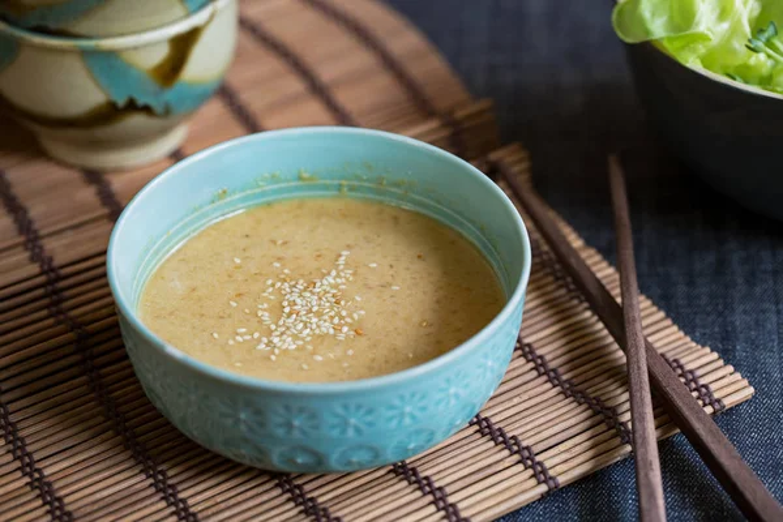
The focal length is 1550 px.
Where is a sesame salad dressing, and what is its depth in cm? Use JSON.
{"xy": [320, 290], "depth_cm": 47.2}
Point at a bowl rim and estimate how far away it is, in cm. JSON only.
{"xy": [321, 385], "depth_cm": 40.4}
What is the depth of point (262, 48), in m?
0.629
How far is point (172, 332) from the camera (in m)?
0.460
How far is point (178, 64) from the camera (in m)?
0.534
